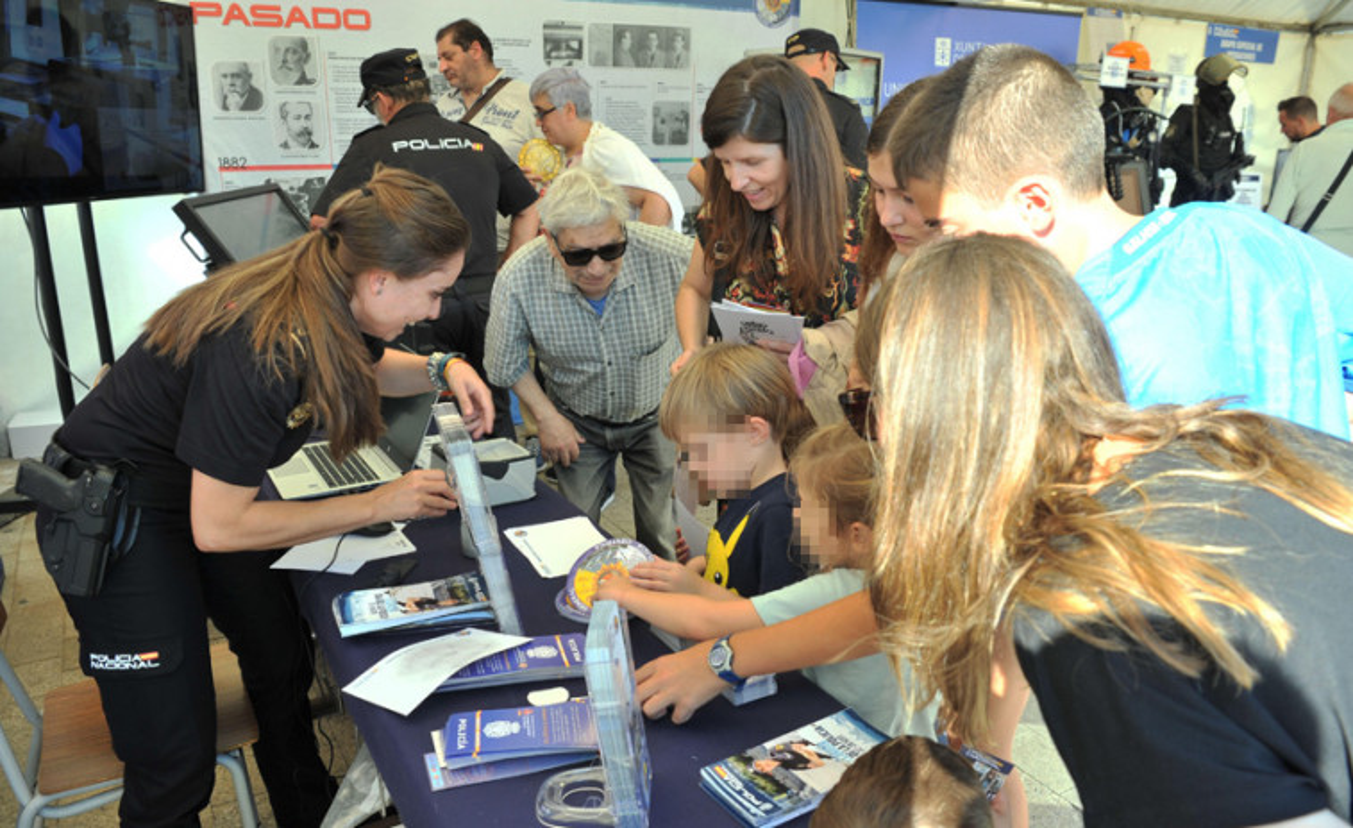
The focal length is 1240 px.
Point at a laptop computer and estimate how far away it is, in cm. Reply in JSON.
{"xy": [361, 460], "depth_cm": 244.1}
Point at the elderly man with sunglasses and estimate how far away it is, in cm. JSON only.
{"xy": [596, 344], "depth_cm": 258.5}
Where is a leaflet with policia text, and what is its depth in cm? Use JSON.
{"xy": [413, 605], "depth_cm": 187.5}
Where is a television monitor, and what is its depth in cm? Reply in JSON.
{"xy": [240, 222], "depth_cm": 285.0}
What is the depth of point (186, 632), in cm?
191.0
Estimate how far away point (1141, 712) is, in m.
1.152
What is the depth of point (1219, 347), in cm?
148.4
